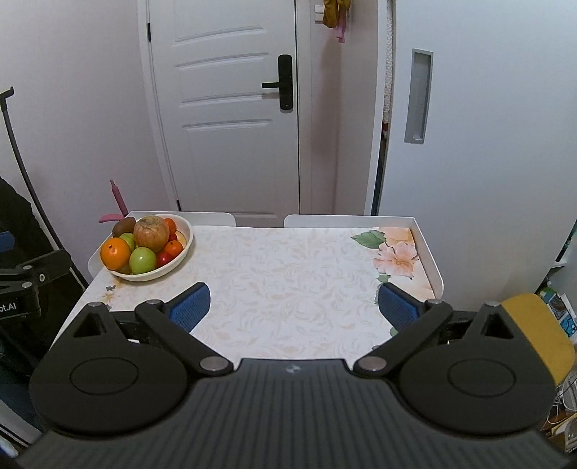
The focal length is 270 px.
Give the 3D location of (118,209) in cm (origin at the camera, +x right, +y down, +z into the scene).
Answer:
(-83.4, -6.0, 110.1)

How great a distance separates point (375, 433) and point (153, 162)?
1613 mm

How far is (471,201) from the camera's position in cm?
58.2

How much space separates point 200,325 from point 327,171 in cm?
118.6

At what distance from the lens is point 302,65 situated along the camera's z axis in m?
1.117

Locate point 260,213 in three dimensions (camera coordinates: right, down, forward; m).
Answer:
(-0.191, -0.048, 1.623)

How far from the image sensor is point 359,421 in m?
0.039

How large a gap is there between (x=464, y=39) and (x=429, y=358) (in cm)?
59.9

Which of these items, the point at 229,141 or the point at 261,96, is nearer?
the point at 261,96

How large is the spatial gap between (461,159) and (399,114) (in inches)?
7.59

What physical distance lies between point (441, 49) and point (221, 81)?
3.555 feet

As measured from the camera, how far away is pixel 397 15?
1.196 feet

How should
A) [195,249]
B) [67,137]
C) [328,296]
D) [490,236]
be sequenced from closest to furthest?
[328,296]
[195,249]
[490,236]
[67,137]

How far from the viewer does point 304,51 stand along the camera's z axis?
3.536ft

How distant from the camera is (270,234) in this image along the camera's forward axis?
554mm

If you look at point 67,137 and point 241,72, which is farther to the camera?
point 241,72

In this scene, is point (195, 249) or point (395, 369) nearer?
point (395, 369)

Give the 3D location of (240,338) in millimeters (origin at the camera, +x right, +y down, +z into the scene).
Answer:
(-74, 168, 355)

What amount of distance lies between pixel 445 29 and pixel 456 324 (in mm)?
560

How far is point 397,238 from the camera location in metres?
0.526

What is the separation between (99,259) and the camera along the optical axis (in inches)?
17.84

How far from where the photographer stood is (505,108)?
431 mm

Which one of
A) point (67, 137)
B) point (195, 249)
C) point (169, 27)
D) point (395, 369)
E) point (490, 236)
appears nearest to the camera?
point (395, 369)
